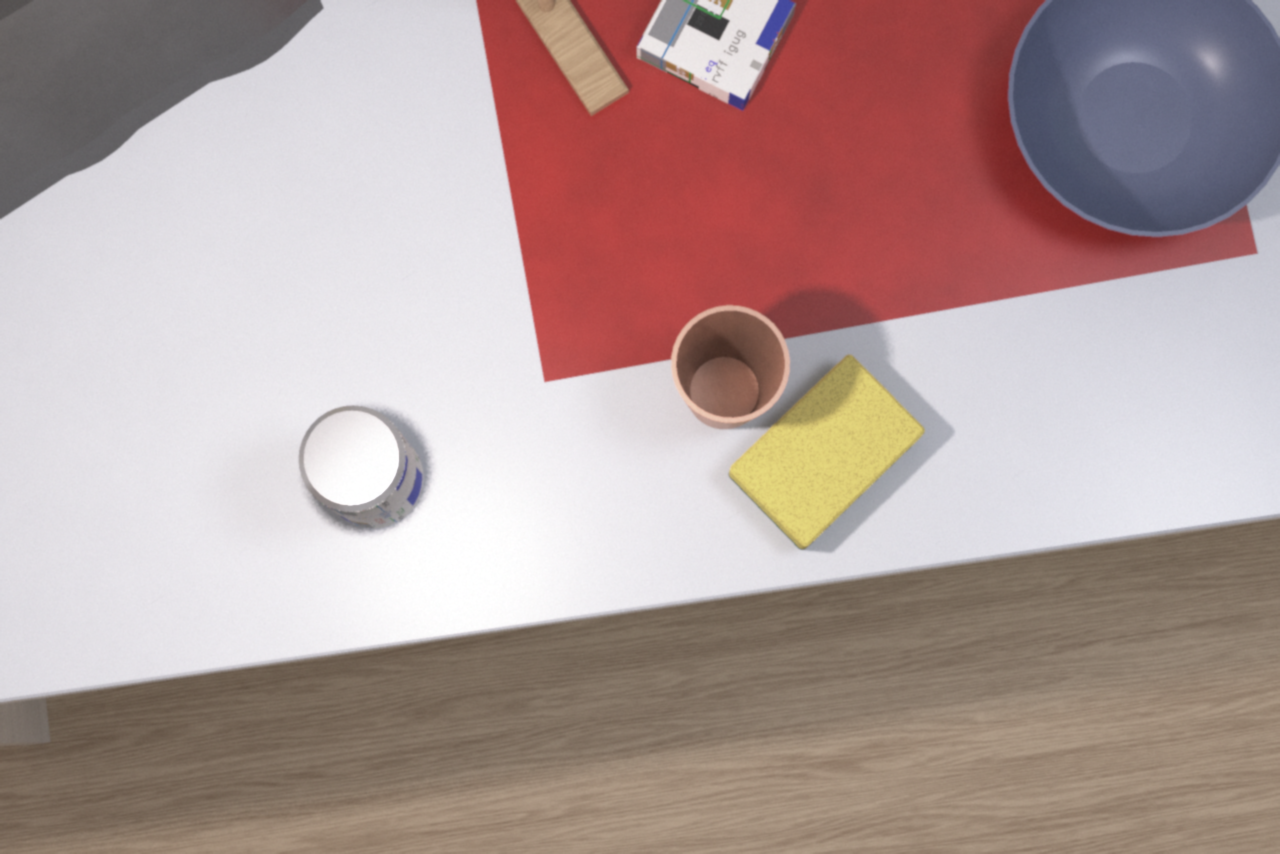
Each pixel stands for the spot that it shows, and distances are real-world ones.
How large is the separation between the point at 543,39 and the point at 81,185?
0.329 metres

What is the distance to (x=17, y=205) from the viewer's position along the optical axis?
1.336 metres

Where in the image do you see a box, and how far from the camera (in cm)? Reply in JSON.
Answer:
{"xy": [716, 43], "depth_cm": 151.9}

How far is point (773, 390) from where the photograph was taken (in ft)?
4.687

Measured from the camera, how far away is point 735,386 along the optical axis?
1.511m

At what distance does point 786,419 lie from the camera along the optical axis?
1.477 m

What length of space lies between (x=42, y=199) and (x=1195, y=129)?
0.784 metres

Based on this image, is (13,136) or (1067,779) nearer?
(13,136)

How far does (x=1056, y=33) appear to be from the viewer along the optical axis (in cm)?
151.8

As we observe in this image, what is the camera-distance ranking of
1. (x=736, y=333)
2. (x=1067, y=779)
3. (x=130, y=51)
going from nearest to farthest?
(x=130, y=51)
(x=736, y=333)
(x=1067, y=779)

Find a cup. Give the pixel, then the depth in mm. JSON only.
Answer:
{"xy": [730, 366], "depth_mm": 1512}

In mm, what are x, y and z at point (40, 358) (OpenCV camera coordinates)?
(-403, -46, 1519)

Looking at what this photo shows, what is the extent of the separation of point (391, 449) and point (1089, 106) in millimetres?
535

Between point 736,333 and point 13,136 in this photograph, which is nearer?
point 13,136

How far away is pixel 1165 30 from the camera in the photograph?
5.029ft

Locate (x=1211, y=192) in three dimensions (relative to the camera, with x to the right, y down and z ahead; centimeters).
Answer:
(38.2, -15.7, 150.8)

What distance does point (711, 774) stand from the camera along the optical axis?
2.086 meters

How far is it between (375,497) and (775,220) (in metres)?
0.346

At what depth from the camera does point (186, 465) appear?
1.509 m
